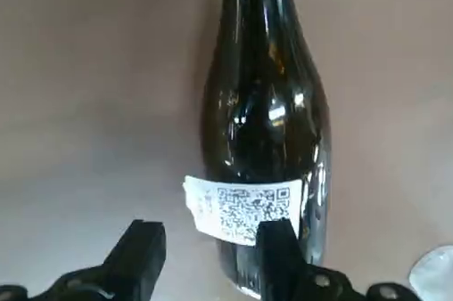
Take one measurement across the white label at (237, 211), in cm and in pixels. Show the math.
Physical size ≈ 6.9 cm
Edges: (189, 210), (299, 213)
Size in the image = sqrt((299 - 189)^2 + (213 - 210)^2) = 110 px
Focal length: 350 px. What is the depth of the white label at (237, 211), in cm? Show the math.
Depth = focal length * physical size / size in the image = 350 * 6.9 / 110 = 22.0 cm
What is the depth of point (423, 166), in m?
0.37
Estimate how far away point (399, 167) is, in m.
0.36
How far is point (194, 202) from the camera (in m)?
0.22
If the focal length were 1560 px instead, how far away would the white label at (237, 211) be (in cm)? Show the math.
Depth = focal length * physical size / size in the image = 1560 * 6.9 / 110 = 97.9 cm
